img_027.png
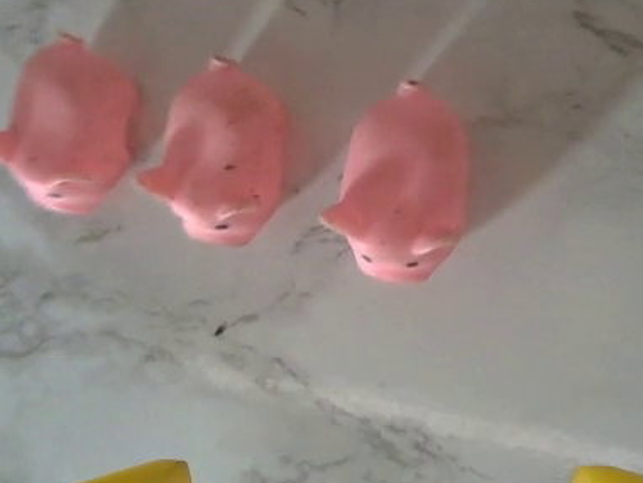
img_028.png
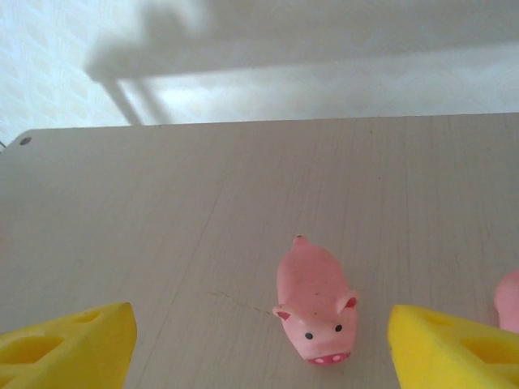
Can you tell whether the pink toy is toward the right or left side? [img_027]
Left.
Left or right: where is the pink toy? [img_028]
Right.
